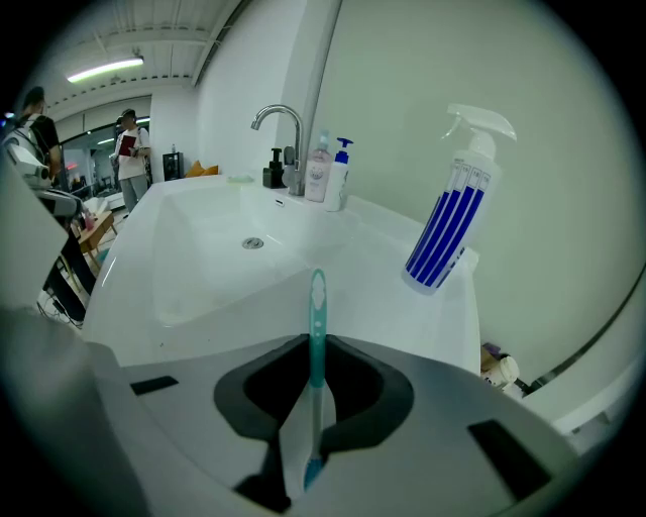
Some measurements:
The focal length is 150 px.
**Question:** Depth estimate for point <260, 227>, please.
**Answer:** That's 52.2 cm.

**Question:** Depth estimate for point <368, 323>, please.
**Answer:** That's 13.2 cm.

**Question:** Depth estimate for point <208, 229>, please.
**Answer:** That's 46.9 cm.

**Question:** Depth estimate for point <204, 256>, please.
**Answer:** That's 36.4 cm.

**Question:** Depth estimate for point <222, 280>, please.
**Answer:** That's 31.5 cm.

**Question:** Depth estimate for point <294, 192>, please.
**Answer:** That's 44.9 cm.

